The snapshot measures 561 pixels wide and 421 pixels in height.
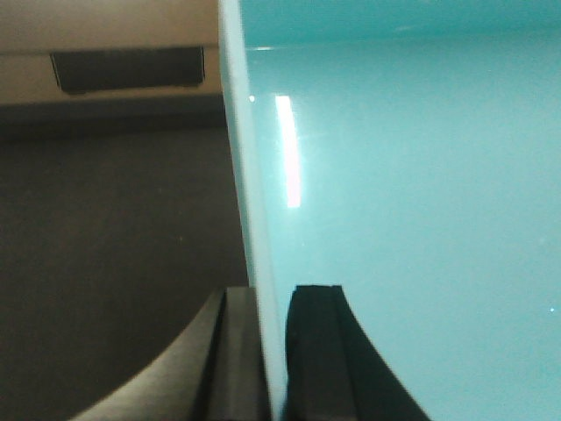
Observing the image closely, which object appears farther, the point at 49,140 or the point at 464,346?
the point at 49,140

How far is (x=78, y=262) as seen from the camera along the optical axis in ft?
2.01

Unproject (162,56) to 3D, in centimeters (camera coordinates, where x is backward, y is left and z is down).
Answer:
(-74.1, 18.3, -23.1)

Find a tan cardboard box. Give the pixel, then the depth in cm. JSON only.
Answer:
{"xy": [105, 26], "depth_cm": 69.2}

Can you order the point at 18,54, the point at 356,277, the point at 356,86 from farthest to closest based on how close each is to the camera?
the point at 18,54, the point at 356,86, the point at 356,277

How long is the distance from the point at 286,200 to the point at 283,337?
113 mm

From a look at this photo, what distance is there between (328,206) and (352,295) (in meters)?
0.04

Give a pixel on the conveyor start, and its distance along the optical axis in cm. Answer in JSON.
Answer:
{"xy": [115, 263], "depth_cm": 61.9}

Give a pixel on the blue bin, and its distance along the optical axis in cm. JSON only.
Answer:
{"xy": [422, 218], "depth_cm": 20.7}

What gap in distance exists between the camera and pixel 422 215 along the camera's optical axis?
20.7 centimetres

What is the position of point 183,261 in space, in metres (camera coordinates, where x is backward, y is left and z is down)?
(-0.633, 0.126, 0.103)

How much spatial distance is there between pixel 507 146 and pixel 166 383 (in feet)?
0.70

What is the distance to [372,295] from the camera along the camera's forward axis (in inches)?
7.63

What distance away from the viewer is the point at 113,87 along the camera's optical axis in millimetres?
748

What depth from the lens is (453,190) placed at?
214 mm

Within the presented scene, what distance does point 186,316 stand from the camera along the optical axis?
56.1 centimetres

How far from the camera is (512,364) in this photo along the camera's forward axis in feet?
0.65

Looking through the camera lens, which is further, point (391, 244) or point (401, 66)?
point (401, 66)

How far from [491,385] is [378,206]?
93 mm

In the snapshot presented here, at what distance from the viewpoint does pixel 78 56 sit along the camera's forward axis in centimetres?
70.6
